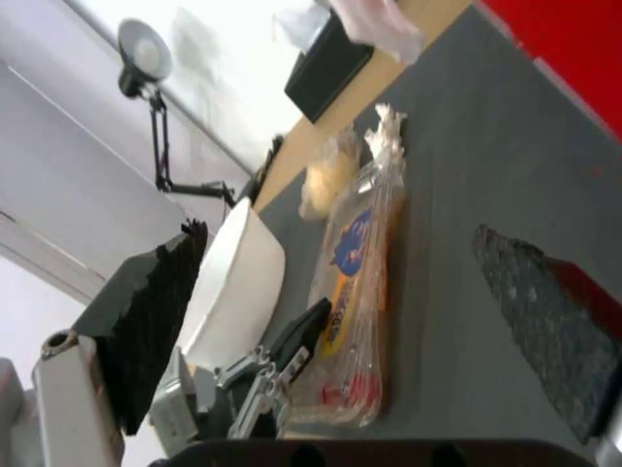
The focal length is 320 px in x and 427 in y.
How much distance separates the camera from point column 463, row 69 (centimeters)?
Its depth is about 33.9 cm.
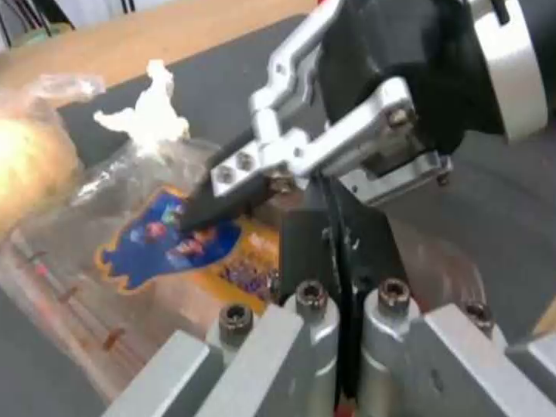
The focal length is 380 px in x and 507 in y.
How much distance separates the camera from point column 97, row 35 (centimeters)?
Its depth is about 53.7 cm.
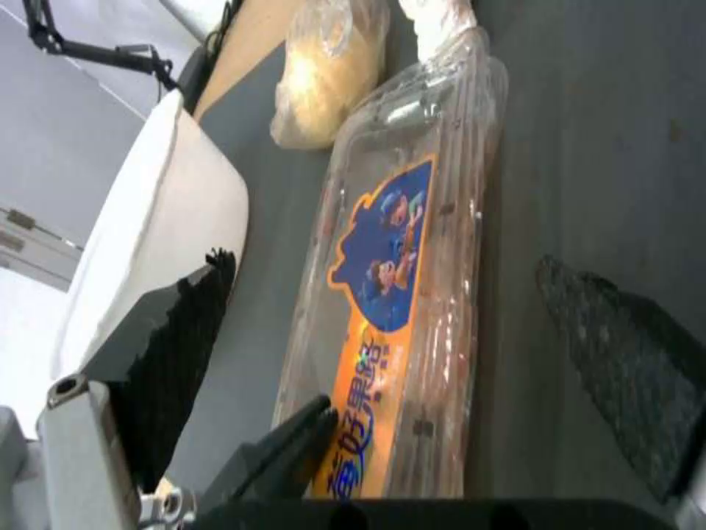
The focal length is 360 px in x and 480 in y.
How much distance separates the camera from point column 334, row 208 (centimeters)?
Its depth is about 20.0 cm.
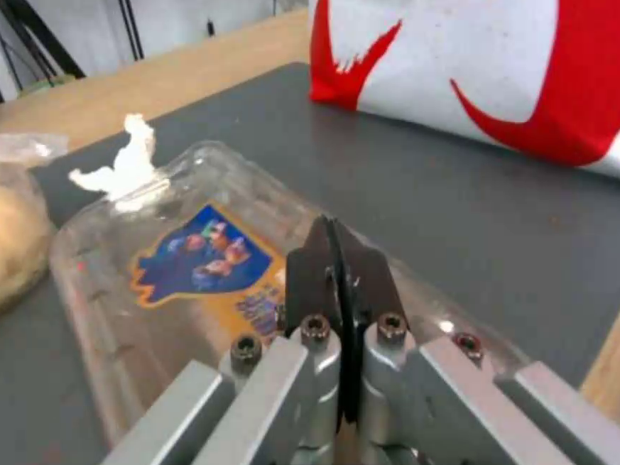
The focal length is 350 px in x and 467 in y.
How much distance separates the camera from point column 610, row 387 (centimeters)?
Its depth is about 13.8 cm.
